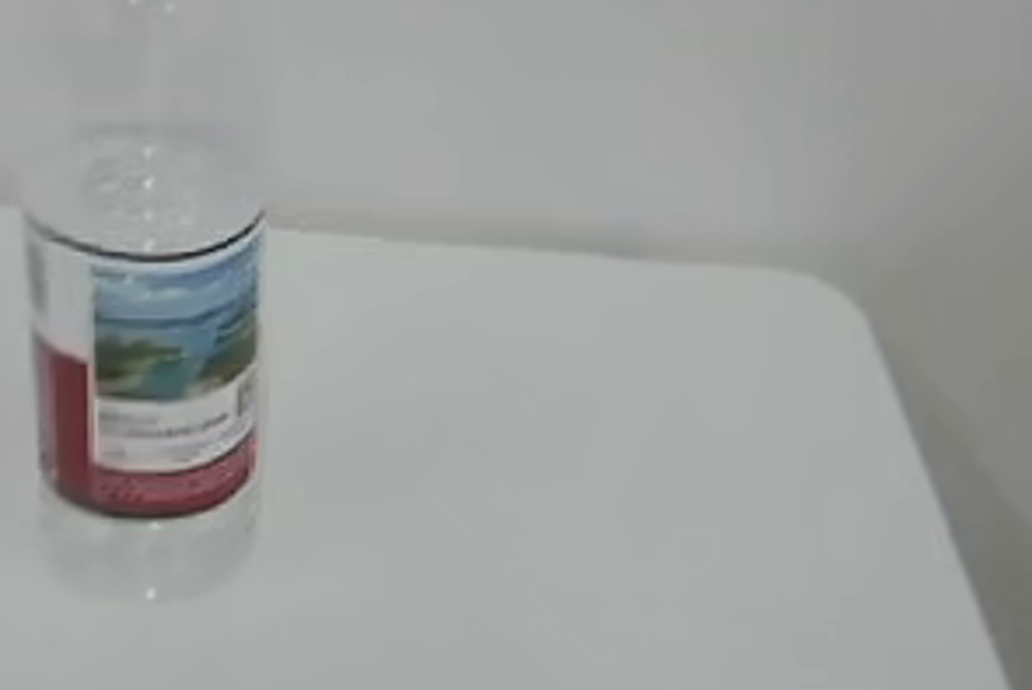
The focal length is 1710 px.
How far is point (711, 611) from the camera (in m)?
0.52
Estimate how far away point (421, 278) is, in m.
0.64
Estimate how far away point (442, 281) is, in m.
0.64
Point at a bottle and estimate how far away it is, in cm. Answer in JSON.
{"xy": [145, 197], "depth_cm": 41.6}
